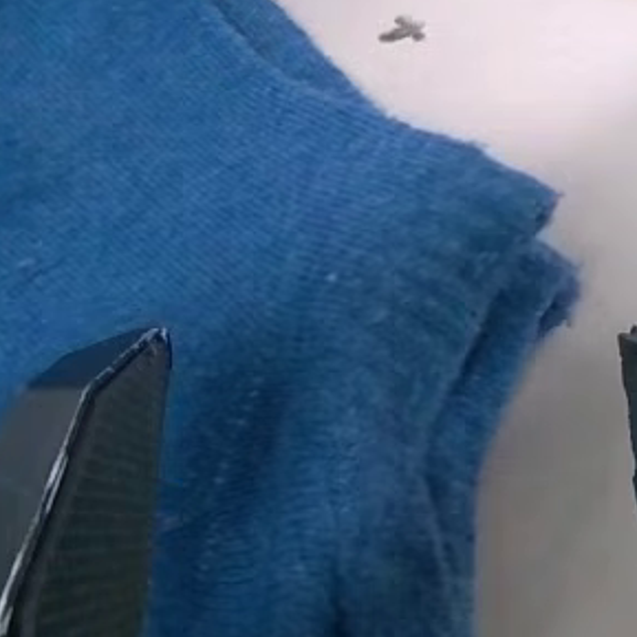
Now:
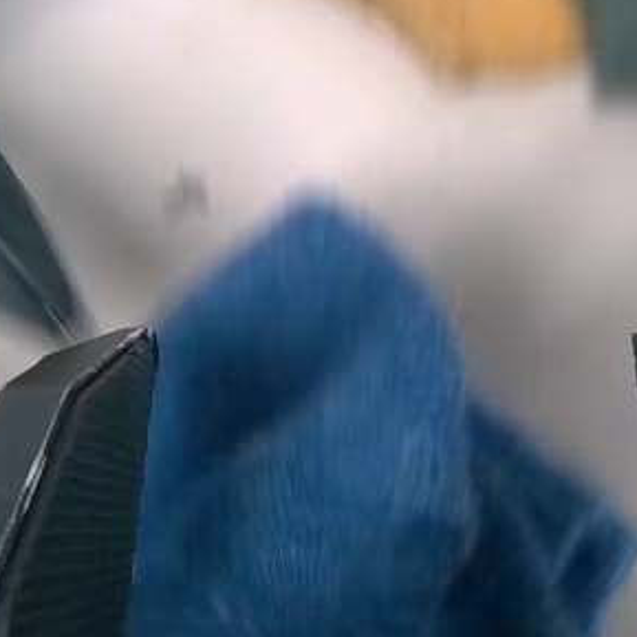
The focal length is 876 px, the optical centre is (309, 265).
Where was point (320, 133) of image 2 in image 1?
out of view
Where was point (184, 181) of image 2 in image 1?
[401, 29]
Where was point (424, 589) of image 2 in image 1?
moved
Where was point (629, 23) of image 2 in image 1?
out of view
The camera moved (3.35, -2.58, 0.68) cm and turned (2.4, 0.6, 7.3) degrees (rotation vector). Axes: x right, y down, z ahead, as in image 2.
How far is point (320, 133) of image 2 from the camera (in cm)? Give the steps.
Same point in image 1: out of view, so can't triangulate
Estimated depth ≈ 16.8 cm
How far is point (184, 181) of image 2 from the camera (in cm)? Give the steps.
Same point in image 1: (401, 29)
Lens distortion: small
Without the rotation = (401, 29) rotated by (-2.4, -0.6, -7.3) degrees = (363, 59)
Parallax in x = 363 − 184 = 179 px
Pixels from centre = 363 − 309 = 54 px
Depth = (focal length × move right − pixels from centre × move ahead) / parallax = (876 × 3.35 − 54 × 0.68) / 179 = (2934.6 − 36.72) / 179 = 2897.88 / 179 = 16.2 cm
